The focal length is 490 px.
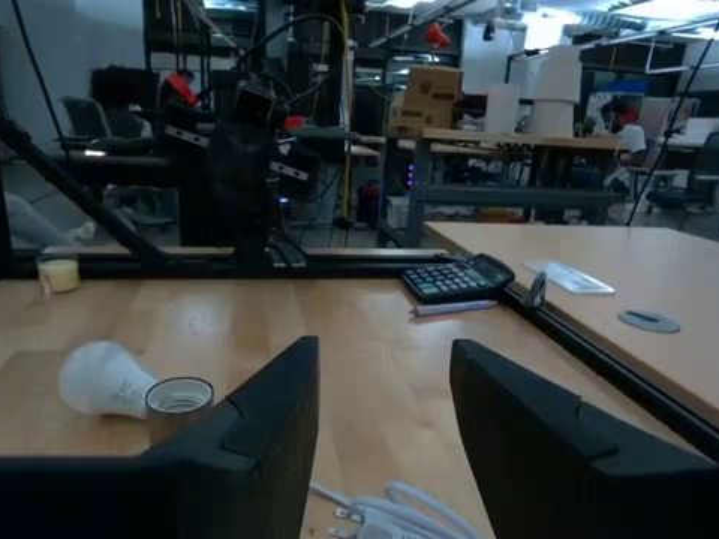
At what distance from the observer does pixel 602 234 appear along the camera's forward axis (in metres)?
1.221

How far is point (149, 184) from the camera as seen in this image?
1097 millimetres

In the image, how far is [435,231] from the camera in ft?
3.796

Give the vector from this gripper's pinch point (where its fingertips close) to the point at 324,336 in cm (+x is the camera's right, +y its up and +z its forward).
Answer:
(-4.7, -5.9, 46.1)

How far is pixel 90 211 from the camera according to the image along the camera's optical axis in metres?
0.656

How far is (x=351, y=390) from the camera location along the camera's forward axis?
463 millimetres

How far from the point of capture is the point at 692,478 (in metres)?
0.044

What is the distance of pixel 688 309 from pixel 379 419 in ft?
1.904

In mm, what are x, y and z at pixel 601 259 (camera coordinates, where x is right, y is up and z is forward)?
(482, 19, 994)

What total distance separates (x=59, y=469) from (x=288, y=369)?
0.178ft

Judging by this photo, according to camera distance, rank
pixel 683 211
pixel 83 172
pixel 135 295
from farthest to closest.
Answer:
1. pixel 683 211
2. pixel 83 172
3. pixel 135 295

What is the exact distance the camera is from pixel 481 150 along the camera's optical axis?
2.978m

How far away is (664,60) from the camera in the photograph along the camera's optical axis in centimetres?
539.6

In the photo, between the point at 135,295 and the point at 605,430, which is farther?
the point at 135,295

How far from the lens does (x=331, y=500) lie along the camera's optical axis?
0.326 meters

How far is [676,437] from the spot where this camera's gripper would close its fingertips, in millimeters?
441

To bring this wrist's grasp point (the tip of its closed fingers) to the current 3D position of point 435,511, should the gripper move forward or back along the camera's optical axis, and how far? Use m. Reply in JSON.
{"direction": "forward", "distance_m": 0.217}

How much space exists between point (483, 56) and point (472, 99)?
336.9 cm

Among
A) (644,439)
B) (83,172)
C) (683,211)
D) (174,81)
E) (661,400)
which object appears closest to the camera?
(644,439)

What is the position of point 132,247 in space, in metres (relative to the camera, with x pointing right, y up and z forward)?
(-0.335, 0.032, 0.701)

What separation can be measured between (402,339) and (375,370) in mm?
85

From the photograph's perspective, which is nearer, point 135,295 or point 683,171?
point 135,295

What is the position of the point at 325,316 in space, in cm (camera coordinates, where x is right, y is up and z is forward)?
(-4.4, -6.0, 62.4)

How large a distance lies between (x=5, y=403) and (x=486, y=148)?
2.862 metres

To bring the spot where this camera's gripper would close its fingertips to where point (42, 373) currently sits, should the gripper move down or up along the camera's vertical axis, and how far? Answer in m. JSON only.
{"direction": "down", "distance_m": 0.080}

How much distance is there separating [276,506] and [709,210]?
461.9 centimetres

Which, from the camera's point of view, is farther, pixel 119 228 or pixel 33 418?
pixel 119 228
